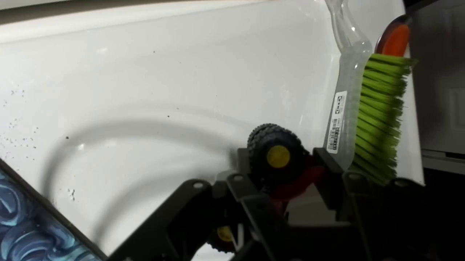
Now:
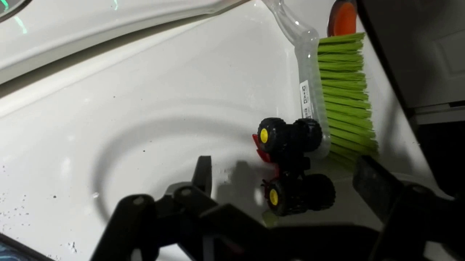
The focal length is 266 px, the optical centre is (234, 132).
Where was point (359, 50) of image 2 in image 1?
[404, 76]
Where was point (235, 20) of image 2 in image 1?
[292, 9]
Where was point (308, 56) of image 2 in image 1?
[355, 67]
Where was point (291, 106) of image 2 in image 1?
[320, 113]
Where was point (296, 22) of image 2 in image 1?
[352, 28]
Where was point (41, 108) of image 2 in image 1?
[76, 41]
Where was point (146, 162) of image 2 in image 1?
[167, 129]
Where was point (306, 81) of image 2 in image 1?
[344, 92]
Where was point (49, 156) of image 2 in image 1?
[72, 94]
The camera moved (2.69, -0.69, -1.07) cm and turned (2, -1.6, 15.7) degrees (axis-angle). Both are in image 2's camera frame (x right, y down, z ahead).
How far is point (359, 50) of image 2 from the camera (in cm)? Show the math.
In image 1: (404, 76)
Lens distortion: small
Corrected for the turn = (404, 76) rotated by (-2, 1.6, -15.7) degrees = (392, 40)
Disparity in x = 392 - 359 = 33 px
Pixels from centre = 392 - 234 = 158 px
Depth = (focal length · move right - pixels from centre · move ahead) / disparity = (266 · 2.69 - 158 · (-1.07)) / 33 = (715.54 - (-169.06)) / 33 = 884.6 / 33 = 26.8 cm
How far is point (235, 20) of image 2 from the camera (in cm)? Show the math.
In image 1: (292, 9)
Lens distortion: small
Corrected for the turn = (292, 9) rotated by (-2, 1.6, -15.7) degrees = (265, 8)
Disparity in x = 265 - 235 = 30 px
Pixels from centre = 265 - 234 = 31 px
Depth = (focal length · move right - pixels from centre · move ahead) / disparity = (266 · 2.69 - 31 · (-1.07)) / 30 = (715.54 - (-33.17)) / 30 = 748.71 / 30 = 25.0 cm
